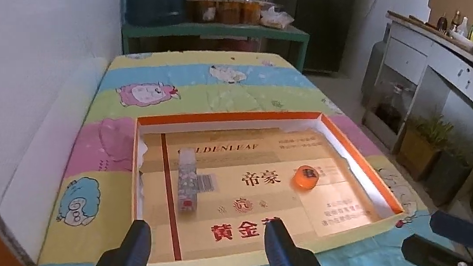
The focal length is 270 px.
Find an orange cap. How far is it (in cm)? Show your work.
Position in the image: (305, 176)
Opposite edges: (299, 191), (311, 166)
Size in the image = √((311 - 299)² + (191 - 166)²) = 28 px
Real size ≈ 3.5 cm
Distance = focal length · real size / size in the image = 270 · 3.5 / 28 = 33.8 cm
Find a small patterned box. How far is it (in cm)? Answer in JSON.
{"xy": [187, 185], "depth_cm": 28.3}
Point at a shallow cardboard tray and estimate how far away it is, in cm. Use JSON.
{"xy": [357, 157], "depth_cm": 34.1}
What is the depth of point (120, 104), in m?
0.463
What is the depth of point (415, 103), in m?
1.097
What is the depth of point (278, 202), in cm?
29.9
